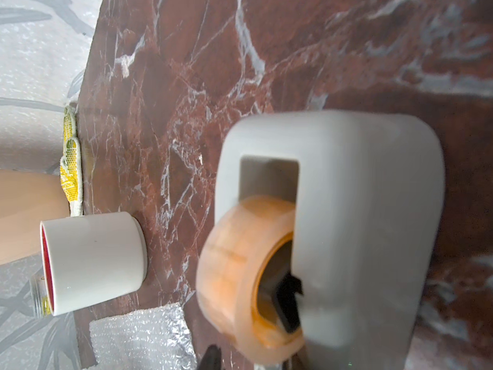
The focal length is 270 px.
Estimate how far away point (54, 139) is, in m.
0.61
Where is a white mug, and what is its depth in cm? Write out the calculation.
Location: (95, 246)
Edges: (88, 215), (101, 301)
Apparent size = √((101 − 88)² + (301 − 215)²) = 87 px
True size ≈ 8.0 cm
Depth = focal length × true size ÷ apparent size = 270 × 8.0 ÷ 87 = 24.8 cm
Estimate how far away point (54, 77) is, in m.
0.45
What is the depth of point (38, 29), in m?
0.36
